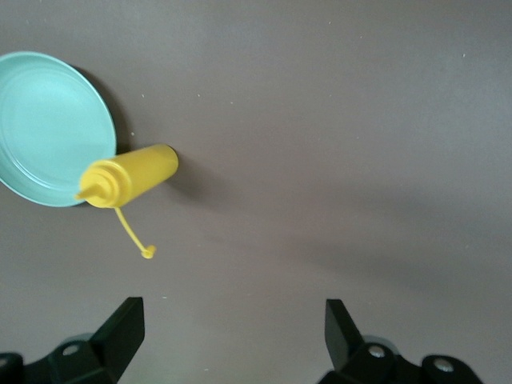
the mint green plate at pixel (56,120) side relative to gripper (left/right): left
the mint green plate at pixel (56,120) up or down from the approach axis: up
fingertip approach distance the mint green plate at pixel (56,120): 271mm
